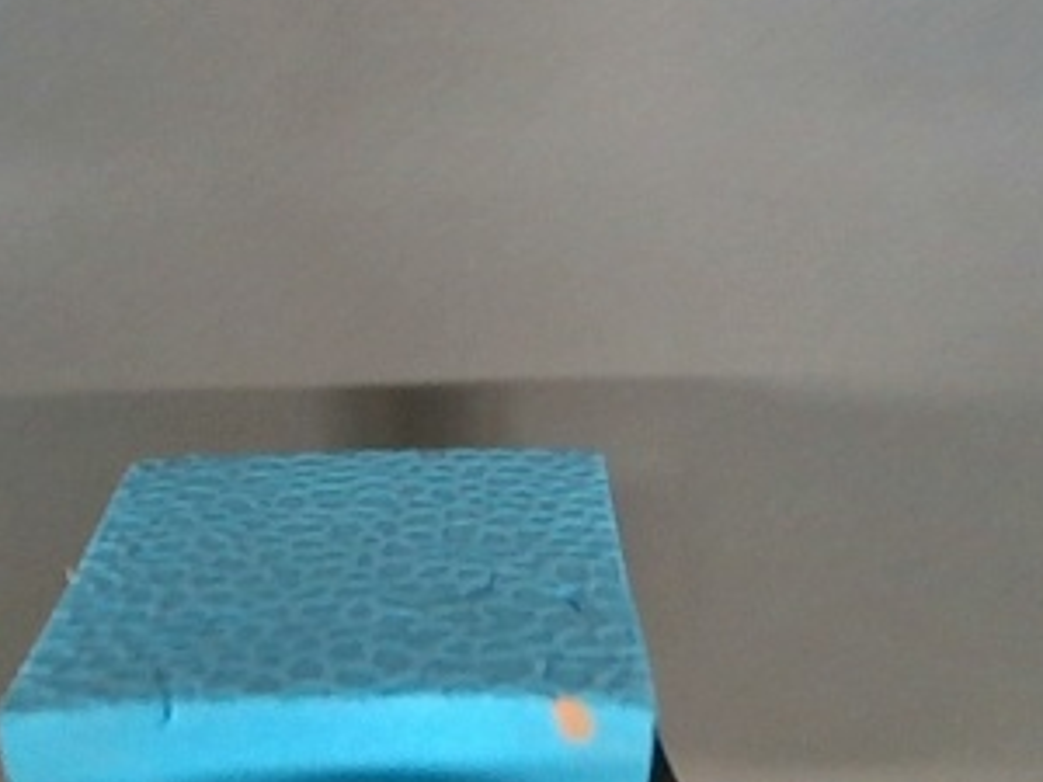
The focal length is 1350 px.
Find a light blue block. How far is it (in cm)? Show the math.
Pixel: (328, 717)
Opposite edges: (1, 754), (651, 754)
Span in pixels = 651 - 1 = 650 px
True span ≈ 5.6 cm
Distance from the camera = focal length × true span / span in pixels = 1350 × 5.6 / 650 = 11.6 cm
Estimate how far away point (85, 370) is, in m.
0.21
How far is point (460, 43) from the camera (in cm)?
19.4
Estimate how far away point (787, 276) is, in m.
0.20
